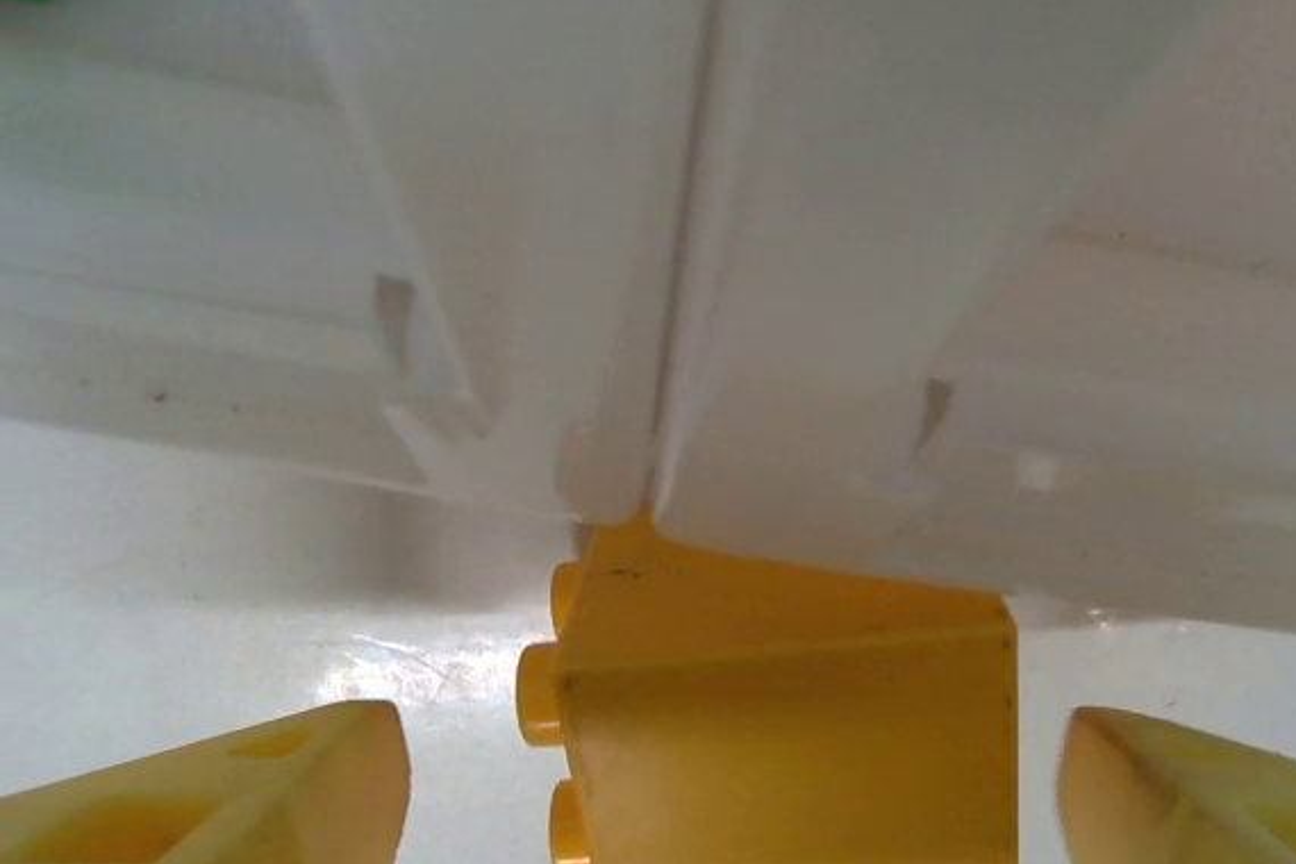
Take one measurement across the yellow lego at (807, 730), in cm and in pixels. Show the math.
True size ≈ 4.0 cm
Endpoints: (555, 730), (1017, 730)
Size in pixels = 1017 − 555 = 462 px
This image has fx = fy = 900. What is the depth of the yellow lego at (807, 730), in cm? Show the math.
Depth = focal length × true size ÷ size in pixels = 900 × 4.0 ÷ 462 = 7.8 cm
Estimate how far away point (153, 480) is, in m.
0.10
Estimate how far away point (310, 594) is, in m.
0.11
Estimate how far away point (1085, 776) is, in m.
0.09
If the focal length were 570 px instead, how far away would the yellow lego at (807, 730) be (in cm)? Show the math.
Depth = focal length × true size ÷ size in pixels = 570 × 4.0 ÷ 462 = 4.9 cm
